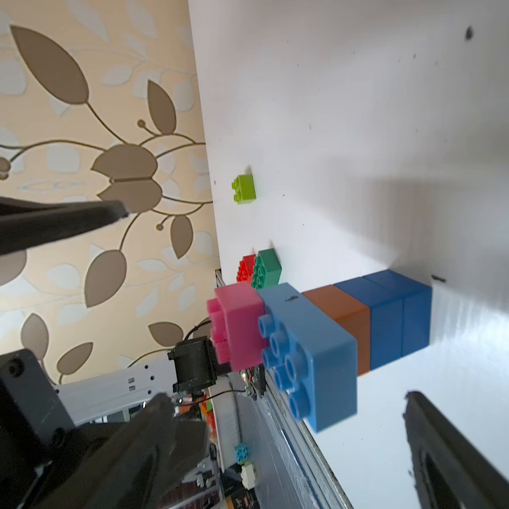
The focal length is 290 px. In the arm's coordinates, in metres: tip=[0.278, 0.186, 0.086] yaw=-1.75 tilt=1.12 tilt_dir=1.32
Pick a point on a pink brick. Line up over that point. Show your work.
Pink brick: pixel (236, 306)
Where the gripper would land: (306, 403)
Offset right in the image ≈ -0.048 m
Offset up in the image ≈ 0.011 m
Image right, in the arm's axes = (cos(yaw), sin(yaw)) = (cos(-1.75), sin(-1.75)) = (-0.178, -0.984)
Image up, in the arm's axes = (-sin(yaw), cos(yaw)) = (0.984, -0.178)
Move = offset right × image right + offset up × image up = -0.048 × (-0.178, -0.984) + 0.011 × (0.984, -0.178) = (0.019, 0.045) m
New position = tip + move = (0.278, 0.186) + (0.019, 0.045) = (0.297, 0.231) m
Distance to move = √(0.019² + 0.045²) = 0.049 m
Already lined up (within 0.02 m)? 0.049 ≥ 0.02, so no
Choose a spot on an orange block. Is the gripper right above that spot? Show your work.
Orange block: pixel (335, 303)
Where the gripper would land: (306, 403)
Offset right in the image ≈ -0.024 m (measured in the arm's xy plane; from this camera angle, the point appears right of the landing spot)
Offset up in the image ≈ 0.016 m
Image right, in the arm's axes = (cos(yaw), sin(yaw)) = (cos(-1.75), sin(-1.75)) = (-0.178, -0.984)
Image up, in the arm's axes = (-sin(yaw), cos(yaw)) = (0.984, -0.178)
Move = offset right × image right + offset up × image up = -0.024 × (-0.178, -0.984) + 0.016 × (0.984, -0.178) = (0.020, 0.021) m
New position = tip + move = (0.278, 0.186) + (0.020, 0.021) = (0.298, 0.207) m
Distance to move = √(0.020² + 0.021²) = 0.029 m
Lined up (within 0.02 m)? 0.029 ≥ 0.02, so no
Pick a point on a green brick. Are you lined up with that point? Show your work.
Green brick: pixel (242, 184)
Where the gripper would land: (306, 403)
Offset right in the image ≈ -0.277 m
Offset up in the image ≈ 0.018 m
Image right, in the arm's axes = (cos(yaw), sin(yaw)) = (cos(-1.75), sin(-1.75)) = (-0.178, -0.984)
Image up, in the arm's axes = (-sin(yaw), cos(yaw)) = (0.984, -0.178)
Move = offset right × image right + offset up × image up = -0.277 × (-0.178, -0.984) + 0.018 × (0.984, -0.178) = (0.067, 0.269) m
New position = tip + move = (0.278, 0.186) + (0.067, 0.269) = (0.345, 0.455) m
Distance to move = √(0.067² + 0.269²) = 0.277 m
Lined up (within 0.02 m)? 0.277 ≥ 0.02, so no
